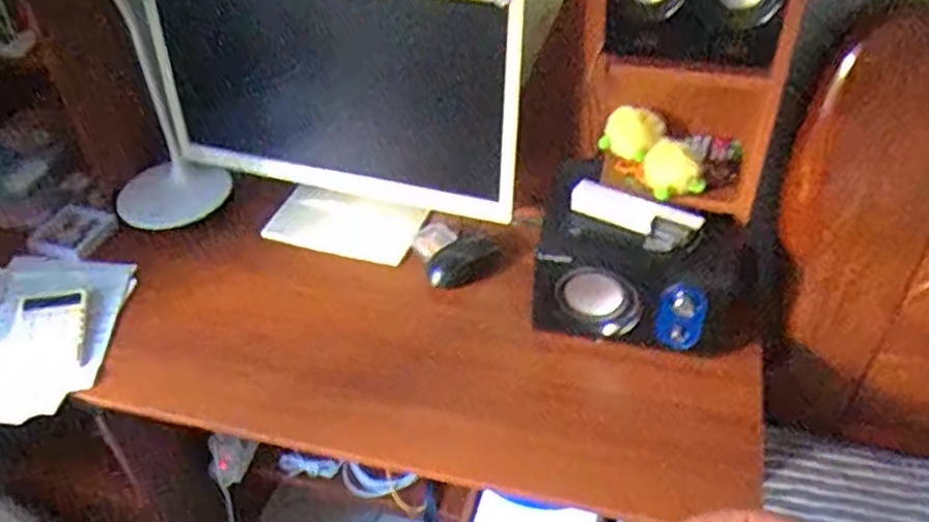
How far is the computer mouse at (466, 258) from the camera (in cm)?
108.1
